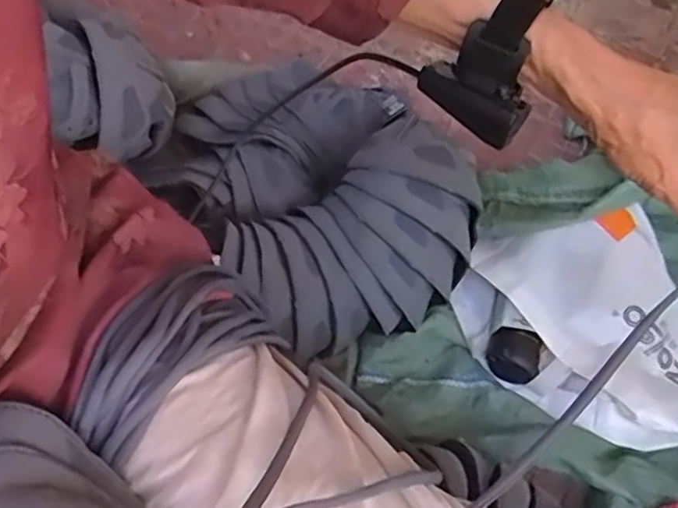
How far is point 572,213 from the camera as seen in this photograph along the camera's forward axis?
78.7 centimetres

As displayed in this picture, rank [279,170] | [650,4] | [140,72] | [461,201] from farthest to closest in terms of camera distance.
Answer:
[650,4] > [279,170] > [461,201] > [140,72]

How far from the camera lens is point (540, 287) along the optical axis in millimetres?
766

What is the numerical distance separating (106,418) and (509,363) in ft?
1.796

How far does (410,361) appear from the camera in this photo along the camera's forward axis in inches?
30.58

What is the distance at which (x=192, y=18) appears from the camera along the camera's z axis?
1024mm

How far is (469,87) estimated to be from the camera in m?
0.391

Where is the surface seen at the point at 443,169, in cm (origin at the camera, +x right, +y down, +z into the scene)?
(10.9, -8.9, 65.9)

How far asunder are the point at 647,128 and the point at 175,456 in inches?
11.63

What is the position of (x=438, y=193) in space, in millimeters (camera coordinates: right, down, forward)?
(104, -64, 665)

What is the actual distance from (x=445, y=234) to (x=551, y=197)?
7.84 inches

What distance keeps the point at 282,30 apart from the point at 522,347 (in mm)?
664

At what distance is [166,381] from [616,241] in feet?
2.085

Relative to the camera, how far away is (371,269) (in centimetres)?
68.4

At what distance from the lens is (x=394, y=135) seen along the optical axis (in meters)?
0.687

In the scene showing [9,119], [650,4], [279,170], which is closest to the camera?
[9,119]

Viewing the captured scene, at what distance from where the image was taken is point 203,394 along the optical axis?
1.000ft

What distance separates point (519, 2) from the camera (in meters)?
0.343

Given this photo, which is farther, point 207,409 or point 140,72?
point 140,72

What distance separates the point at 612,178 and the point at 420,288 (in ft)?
0.987

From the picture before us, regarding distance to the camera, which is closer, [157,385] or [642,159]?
[157,385]

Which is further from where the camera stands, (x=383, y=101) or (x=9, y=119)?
(x=383, y=101)

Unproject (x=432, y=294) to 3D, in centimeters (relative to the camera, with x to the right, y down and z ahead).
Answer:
(10.4, 4.6, 70.2)
